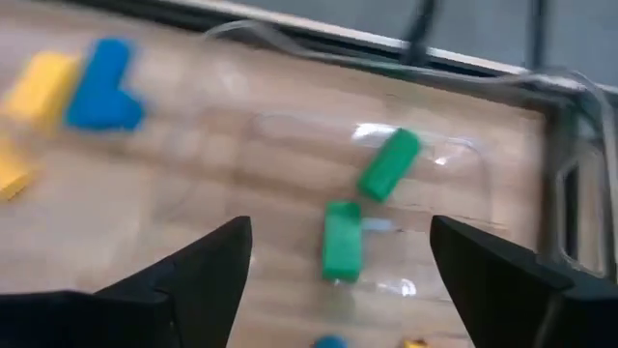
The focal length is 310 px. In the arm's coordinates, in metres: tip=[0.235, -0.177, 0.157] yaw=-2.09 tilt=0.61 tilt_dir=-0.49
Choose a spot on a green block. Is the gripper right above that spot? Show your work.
Green block: pixel (342, 246)
Spot straight below the gripper: (332, 243)
Error right in the image: about 0.008 m
Error up in the image: about -0.001 m
Image right, in the arm's axes = (cos(yaw), sin(yaw)) = (cos(-2.09), sin(-2.09)) = (-0.496, -0.868)
Image up, in the arm's axes = (-sin(yaw), cos(yaw)) = (0.868, -0.496)
Move = error right * image right + error up * image up = 0.008 * (-0.496, -0.868) + (-0.001) * (0.868, -0.496) = (-0.005, -0.006) m
Target = tip + move = (0.235, -0.177) + (-0.005, -0.006) = (0.230, -0.183) m
Distance to move = sqrt((-0.005)^2 + (-0.006)^2) = 0.008 m
Lined up (within 0.02 m)? 0.008 < 0.02, so yes
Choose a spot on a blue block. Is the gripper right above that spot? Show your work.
Blue block: pixel (106, 110)
Spot straight below the gripper: (332, 243)
Error right in the image: about -0.190 m
Error up in the image: about 0.108 m
Image right, in the arm's axes = (cos(yaw), sin(yaw)) = (cos(-2.09), sin(-2.09)) = (-0.496, -0.868)
Image up, in the arm's axes = (-sin(yaw), cos(yaw)) = (0.868, -0.496)
Move = error right * image right + error up * image up = -0.190 * (-0.496, -0.868) + 0.108 * (0.868, -0.496) = (0.188, 0.111) m
Target = tip + move = (0.235, -0.177) + (0.188, 0.111) = (0.423, -0.066) m
Distance to move = sqrt(0.188^2 + 0.111^2) = 0.218 m
Lined up (within 0.02 m)? 0.218 >= 0.02, so no
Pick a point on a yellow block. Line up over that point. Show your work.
Yellow block: pixel (35, 102)
Spot straight below the gripper: (332, 243)
Error right in the image: about -0.250 m
Error up in the image: about 0.114 m
Image right, in the arm's axes = (cos(yaw), sin(yaw)) = (cos(-2.09), sin(-2.09)) = (-0.496, -0.868)
Image up, in the arm's axes = (-sin(yaw), cos(yaw)) = (0.868, -0.496)
Move = error right * image right + error up * image up = -0.250 * (-0.496, -0.868) + 0.114 * (0.868, -0.496) = (0.223, 0.160) m
Target = tip + move = (0.235, -0.177) + (0.223, 0.160) = (0.458, -0.017) m
Distance to move = sqrt(0.223^2 + 0.160^2) = 0.274 m
Lined up before the move (within 0.02 m)? 0.274 >= 0.02, so no
